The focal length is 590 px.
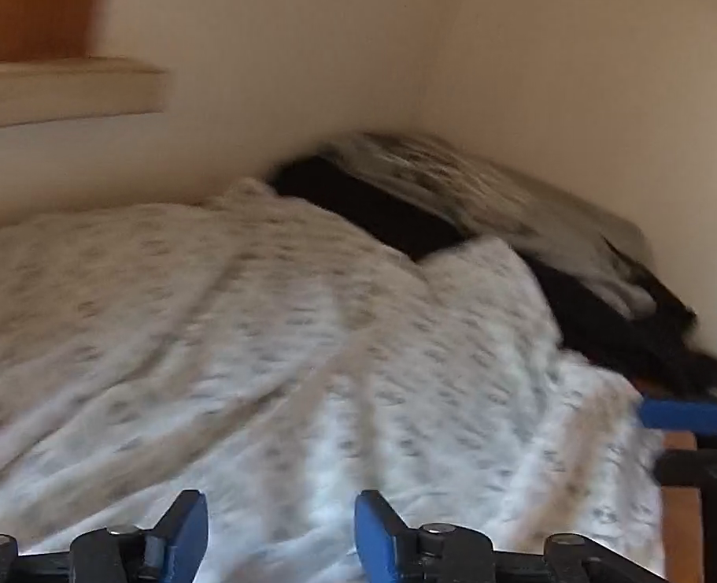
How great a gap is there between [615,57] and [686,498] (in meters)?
0.595

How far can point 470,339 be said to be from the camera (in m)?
0.364

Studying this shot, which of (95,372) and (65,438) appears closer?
(65,438)

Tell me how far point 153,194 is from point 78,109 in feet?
0.438

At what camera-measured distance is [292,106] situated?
1.691 ft

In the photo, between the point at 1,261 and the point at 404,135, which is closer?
the point at 1,261

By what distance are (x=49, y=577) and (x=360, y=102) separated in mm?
614

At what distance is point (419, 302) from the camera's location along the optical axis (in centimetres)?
37.9

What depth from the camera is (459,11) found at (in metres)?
0.755

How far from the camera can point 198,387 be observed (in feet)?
0.766

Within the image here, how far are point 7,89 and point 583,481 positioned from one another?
0.316 meters

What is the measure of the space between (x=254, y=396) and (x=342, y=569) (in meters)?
0.093

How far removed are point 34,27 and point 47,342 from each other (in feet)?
0.540

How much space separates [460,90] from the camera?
79.3 centimetres

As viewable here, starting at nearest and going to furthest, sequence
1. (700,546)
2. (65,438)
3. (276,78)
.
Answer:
1. (65,438)
2. (700,546)
3. (276,78)

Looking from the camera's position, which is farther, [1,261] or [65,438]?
[1,261]

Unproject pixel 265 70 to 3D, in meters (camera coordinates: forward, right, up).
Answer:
(0.456, -0.071, 0.182)

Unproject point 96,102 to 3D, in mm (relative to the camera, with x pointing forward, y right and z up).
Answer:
(282, -136, 104)

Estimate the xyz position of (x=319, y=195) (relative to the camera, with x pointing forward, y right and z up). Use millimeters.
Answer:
(512, -32, 84)

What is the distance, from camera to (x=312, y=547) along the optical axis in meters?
0.173

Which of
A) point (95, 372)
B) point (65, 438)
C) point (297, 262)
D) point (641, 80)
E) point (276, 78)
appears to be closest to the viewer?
point (65, 438)

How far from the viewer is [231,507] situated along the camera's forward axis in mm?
182

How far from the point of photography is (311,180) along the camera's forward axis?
20.64 inches
